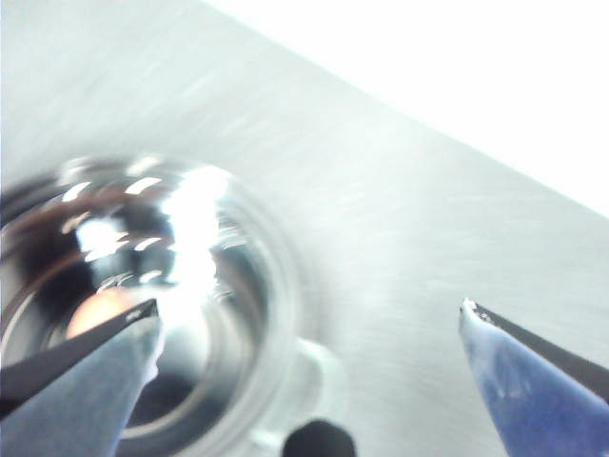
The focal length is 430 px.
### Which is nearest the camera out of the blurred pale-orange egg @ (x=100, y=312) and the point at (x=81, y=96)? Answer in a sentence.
The blurred pale-orange egg @ (x=100, y=312) is closest.

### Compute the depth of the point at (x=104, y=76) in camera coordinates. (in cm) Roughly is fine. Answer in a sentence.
It's 53 centimeters away.

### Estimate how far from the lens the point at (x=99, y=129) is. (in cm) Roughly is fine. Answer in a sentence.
I'd say 49 centimeters.

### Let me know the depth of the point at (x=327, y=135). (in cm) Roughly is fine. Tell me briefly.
Around 58 centimeters.

